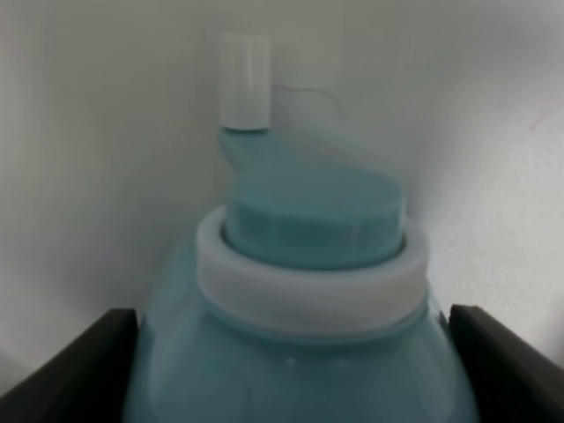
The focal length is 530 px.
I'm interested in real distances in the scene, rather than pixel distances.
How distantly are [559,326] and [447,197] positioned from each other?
4.9cm

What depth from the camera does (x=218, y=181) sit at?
15.5cm

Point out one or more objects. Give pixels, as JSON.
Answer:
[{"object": "teal barrel", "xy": [299, 343]}]

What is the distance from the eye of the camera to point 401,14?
0.415 feet

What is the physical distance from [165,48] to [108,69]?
1.8 centimetres

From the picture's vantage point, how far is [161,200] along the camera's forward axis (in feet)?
0.528

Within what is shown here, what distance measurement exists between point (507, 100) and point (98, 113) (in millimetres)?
110

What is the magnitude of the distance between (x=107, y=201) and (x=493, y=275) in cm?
11.5

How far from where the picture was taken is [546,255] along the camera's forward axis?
143mm

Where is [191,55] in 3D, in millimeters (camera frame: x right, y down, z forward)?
(-23, -42, 141)

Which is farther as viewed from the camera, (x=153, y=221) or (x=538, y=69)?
(x=153, y=221)

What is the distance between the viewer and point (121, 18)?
14.0cm

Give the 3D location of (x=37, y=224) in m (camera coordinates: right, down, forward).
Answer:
(-0.078, 0.003, 0.172)

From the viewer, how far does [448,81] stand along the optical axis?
0.132 meters

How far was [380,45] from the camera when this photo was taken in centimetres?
13.1

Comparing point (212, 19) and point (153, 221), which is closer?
point (212, 19)

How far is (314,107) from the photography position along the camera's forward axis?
5.55 inches
